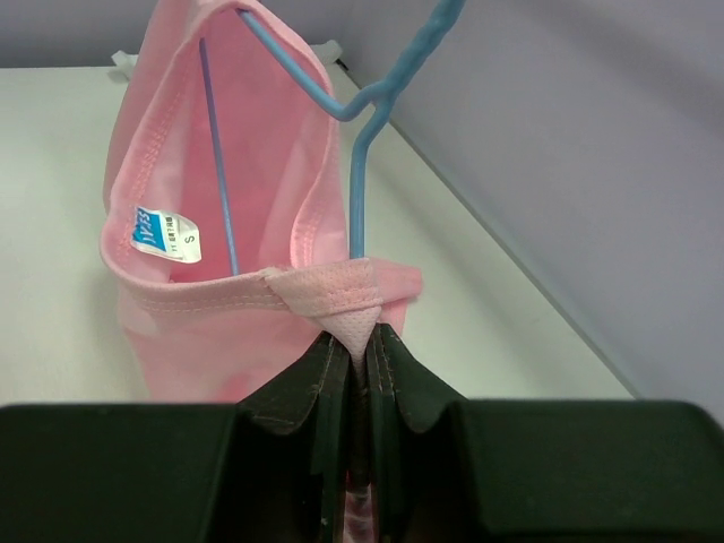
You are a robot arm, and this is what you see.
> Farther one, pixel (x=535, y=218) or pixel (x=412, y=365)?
pixel (x=535, y=218)
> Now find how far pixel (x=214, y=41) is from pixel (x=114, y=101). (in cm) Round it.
45
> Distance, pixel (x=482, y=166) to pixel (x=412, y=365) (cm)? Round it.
60
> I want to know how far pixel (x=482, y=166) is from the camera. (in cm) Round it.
65
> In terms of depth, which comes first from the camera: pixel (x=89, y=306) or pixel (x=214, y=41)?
pixel (x=214, y=41)
